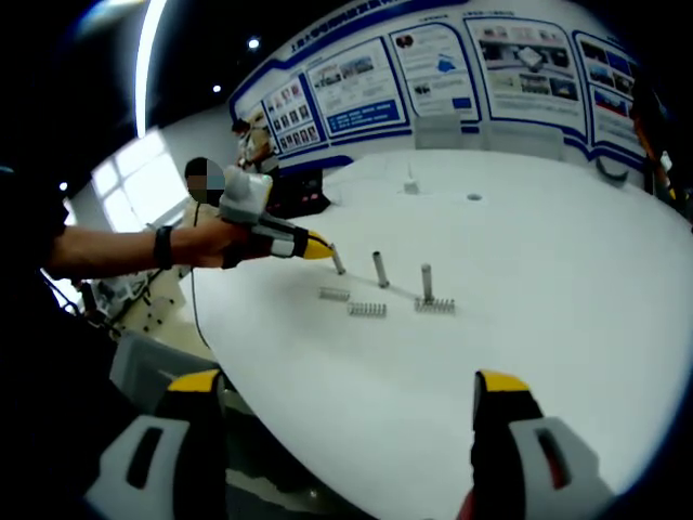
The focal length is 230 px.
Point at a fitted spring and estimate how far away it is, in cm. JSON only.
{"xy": [436, 306], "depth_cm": 27.3}
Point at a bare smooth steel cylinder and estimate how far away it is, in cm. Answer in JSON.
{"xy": [383, 282], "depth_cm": 32.7}
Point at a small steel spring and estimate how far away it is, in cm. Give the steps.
Pixel: (357, 309)
Endpoints: (348, 309), (386, 309)
Span in pixels = 386 - 348 = 38 px
True span ≈ 5.3 cm
Distance = focal length × true span / span in pixels = 230 × 5.3 / 38 = 32.1 cm
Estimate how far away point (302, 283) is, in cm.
39.9
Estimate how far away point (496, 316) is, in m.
0.232
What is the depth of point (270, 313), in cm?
35.7
